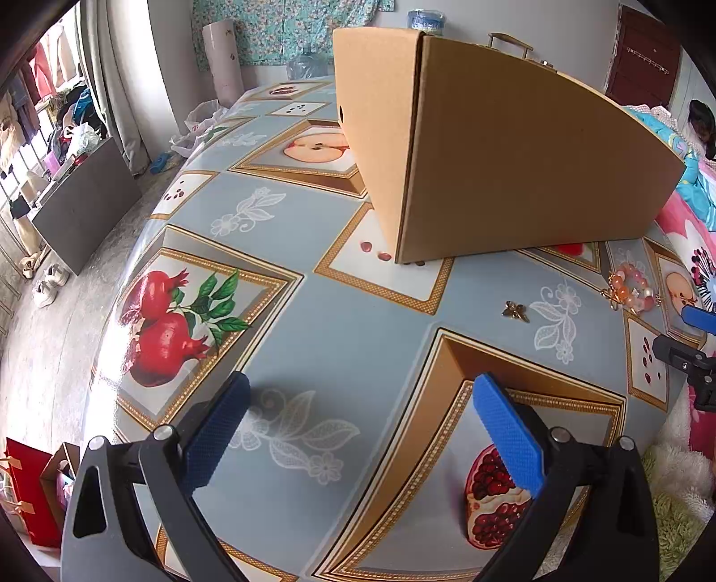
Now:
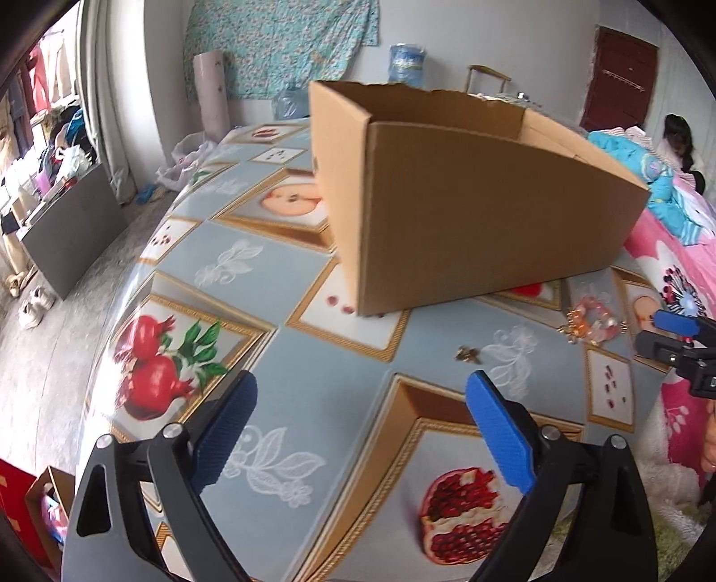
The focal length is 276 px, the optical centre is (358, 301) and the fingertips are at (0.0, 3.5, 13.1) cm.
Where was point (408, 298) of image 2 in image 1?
[451, 245]
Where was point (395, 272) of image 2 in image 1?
[443, 210]
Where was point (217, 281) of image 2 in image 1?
[235, 230]
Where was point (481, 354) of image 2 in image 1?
[528, 311]
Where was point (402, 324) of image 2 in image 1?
[445, 274]
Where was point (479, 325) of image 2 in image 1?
[524, 280]
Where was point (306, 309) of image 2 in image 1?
[337, 255]
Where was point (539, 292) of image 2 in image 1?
[580, 252]
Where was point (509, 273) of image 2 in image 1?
[552, 228]
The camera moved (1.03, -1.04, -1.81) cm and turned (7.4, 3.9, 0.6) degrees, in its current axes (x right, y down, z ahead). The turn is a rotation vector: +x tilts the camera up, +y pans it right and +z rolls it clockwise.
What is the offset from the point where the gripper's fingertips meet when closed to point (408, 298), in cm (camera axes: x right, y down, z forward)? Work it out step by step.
Same point in image 1: (451, 245)
Lens distortion: too large to triangulate
Depth ≈ 16.5 cm
Right of the camera = (x - centre x) * depth / focal length = (408 - 358) * 16.5 / 276 = 3.0 cm
Down from the camera = (y - centre y) * depth / focal length = (298 - 301) * 16.5 / 276 = -0.2 cm
From the fingertips = (right, down, depth) - fingertips = (3.0, -0.2, 16.5) - (0.0, 3.5, 13.1) = (3.0, -3.7, 3.4) cm
Between the fingers? no
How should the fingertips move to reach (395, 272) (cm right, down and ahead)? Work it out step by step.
Same point in image 1: (443, 210)
Lens distortion: too large to triangulate
Depth ≈ 14.4 cm
Right of the camera = (x - centre x) * depth / focal length = (395 - 358) * 14.4 / 276 = 1.9 cm
Down from the camera = (y - centre y) * depth / focal length = (272 - 301) * 14.4 / 276 = -1.5 cm
From the fingertips = (right, down, depth) - fingertips = (1.9, -1.5, 14.4) - (0.0, 3.5, 13.1) = (1.9, -5.0, 1.3) cm
Between the fingers? no
